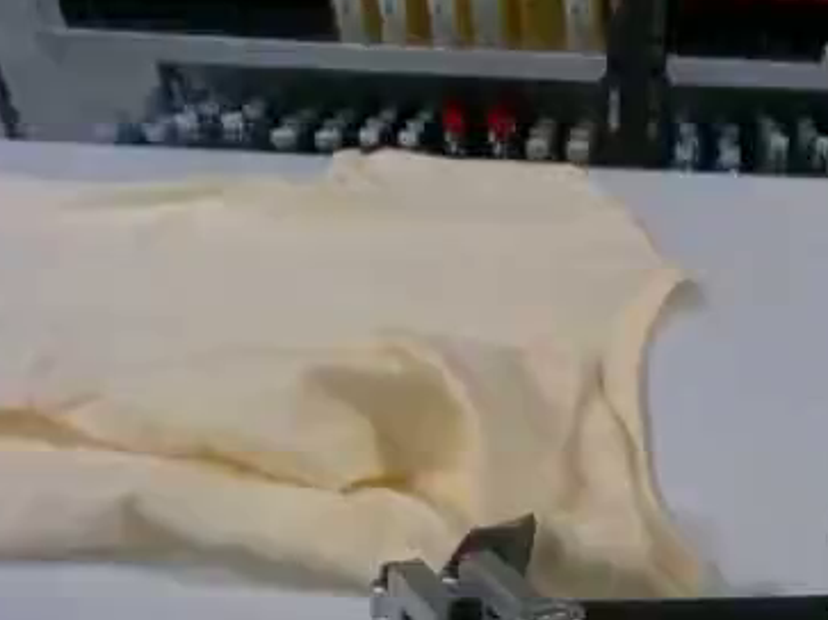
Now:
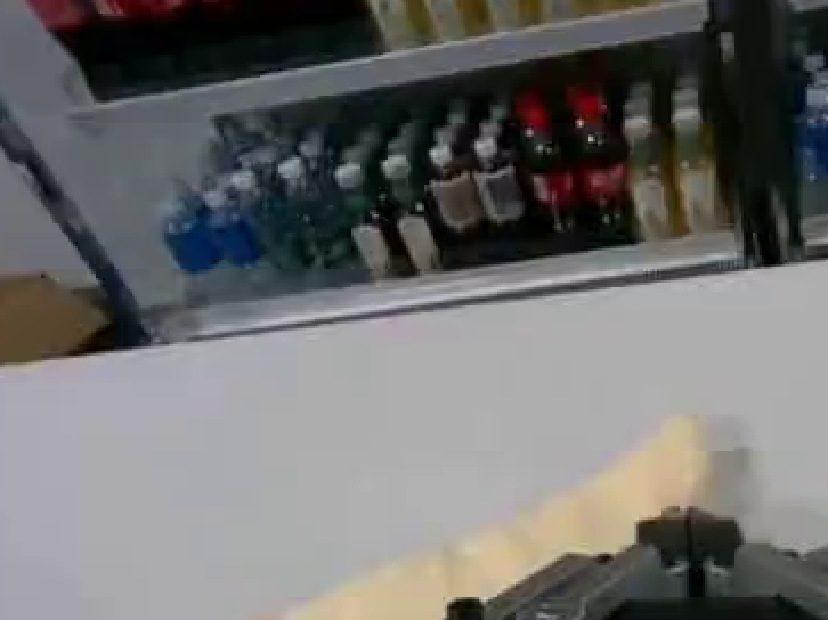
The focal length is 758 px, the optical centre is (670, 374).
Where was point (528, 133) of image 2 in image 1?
[446, 135]
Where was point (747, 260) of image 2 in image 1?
hidden
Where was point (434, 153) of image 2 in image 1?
[363, 134]
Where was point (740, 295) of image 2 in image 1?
[547, 175]
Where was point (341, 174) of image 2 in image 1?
[276, 135]
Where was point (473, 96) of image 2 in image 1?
[404, 101]
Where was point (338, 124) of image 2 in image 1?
[280, 100]
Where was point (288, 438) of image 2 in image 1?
[263, 194]
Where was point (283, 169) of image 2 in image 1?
[225, 119]
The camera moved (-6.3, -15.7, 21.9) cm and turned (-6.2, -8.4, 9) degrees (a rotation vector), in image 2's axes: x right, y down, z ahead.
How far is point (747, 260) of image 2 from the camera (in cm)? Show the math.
Same point in image 1: hidden, so can't triangulate
Estimated depth: about 110.6 cm
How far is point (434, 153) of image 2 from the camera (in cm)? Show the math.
Same point in image 1: (363, 134)
Lens distortion: small
With the camera's turn undone = (363, 134) rotated by (6.2, 8.4, -9) degrees = (438, 98)
Parallax in y = 98 - 153 = -55 px
Pixels from centre = 98 - 374 = -276 px
Depth = (focal length * move down - pixels from centre * move ahead) / parallax = (758 * (-15.7) - (-276) * 21.9) / (-55) = (-11900.6 - (-6044.4)) / (-55) = -5856.2 / (-55) = 106.5 cm
